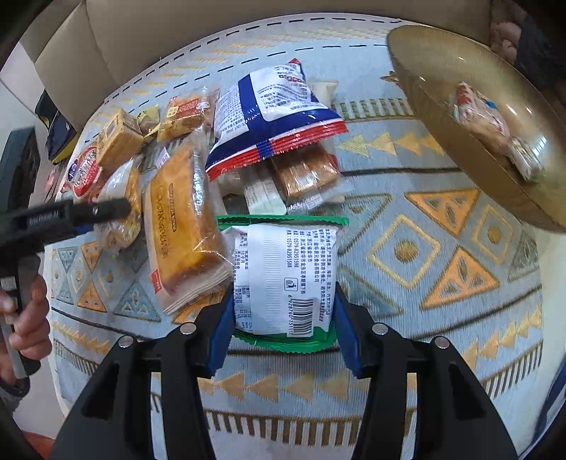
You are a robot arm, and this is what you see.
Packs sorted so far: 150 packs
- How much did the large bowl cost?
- Can't tell from the photo
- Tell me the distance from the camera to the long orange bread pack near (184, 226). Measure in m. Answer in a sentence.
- The distance from the camera to the long orange bread pack near (184, 226) is 0.136 m.
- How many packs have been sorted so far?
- 150 packs
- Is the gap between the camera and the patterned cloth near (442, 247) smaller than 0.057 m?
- No.
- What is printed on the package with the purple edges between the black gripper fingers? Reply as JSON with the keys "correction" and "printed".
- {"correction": "the package's edges are green, not purple", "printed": "small text and a barcode on a white label"}
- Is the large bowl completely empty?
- No
